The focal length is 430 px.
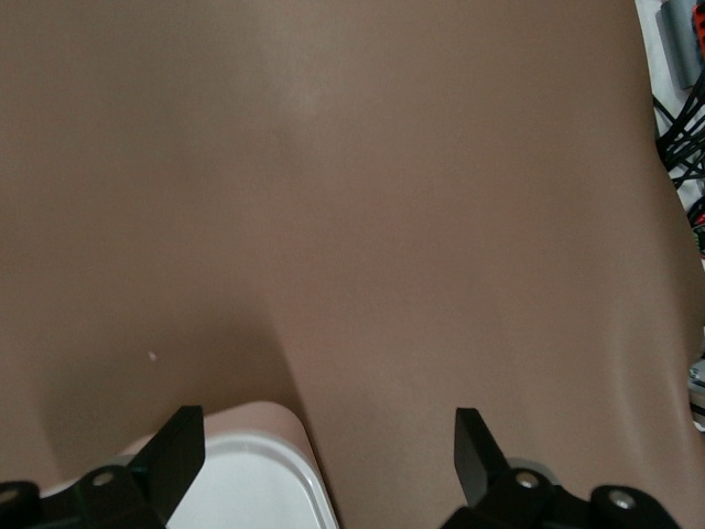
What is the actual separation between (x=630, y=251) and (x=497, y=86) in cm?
23.4

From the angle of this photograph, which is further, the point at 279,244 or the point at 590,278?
the point at 590,278

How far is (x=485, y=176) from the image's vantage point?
0.452m

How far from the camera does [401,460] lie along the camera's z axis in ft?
1.523

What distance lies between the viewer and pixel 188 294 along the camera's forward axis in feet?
1.428

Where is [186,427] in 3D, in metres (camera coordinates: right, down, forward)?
(-0.054, 0.050, 0.135)

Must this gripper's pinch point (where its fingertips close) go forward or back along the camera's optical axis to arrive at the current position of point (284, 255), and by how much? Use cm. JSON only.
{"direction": "forward", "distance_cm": 27.6}

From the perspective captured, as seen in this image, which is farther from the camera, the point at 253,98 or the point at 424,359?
the point at 424,359

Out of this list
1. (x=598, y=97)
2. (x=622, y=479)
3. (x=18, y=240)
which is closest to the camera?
(x=18, y=240)

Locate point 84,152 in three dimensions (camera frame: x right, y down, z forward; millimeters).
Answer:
(-269, -115, 419)

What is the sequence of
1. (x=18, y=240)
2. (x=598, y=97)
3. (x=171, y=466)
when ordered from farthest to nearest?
(x=598, y=97) → (x=18, y=240) → (x=171, y=466)

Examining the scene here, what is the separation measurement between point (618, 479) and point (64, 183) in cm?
67.8

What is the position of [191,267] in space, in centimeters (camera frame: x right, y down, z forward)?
(-16.8, -0.2, 43.4)

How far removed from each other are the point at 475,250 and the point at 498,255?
0.086 feet

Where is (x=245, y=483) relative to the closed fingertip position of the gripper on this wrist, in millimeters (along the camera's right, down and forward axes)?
(-66, 86, 130)

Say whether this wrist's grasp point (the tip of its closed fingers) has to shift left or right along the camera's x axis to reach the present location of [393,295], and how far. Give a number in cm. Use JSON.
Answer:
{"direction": "right", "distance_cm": 5.0}

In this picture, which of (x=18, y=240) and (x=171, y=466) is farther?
(x=18, y=240)

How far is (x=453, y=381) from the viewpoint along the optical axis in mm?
463

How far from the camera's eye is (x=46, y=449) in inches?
17.07

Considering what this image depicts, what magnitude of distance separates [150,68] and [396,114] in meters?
0.249

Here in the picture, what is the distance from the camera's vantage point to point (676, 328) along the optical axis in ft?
1.571

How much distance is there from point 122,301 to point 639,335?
0.559 meters

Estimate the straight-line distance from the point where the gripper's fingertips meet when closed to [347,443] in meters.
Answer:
0.320

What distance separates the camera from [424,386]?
0.461 m

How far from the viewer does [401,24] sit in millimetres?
435

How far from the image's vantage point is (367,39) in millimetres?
433

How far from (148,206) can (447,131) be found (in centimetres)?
31.6
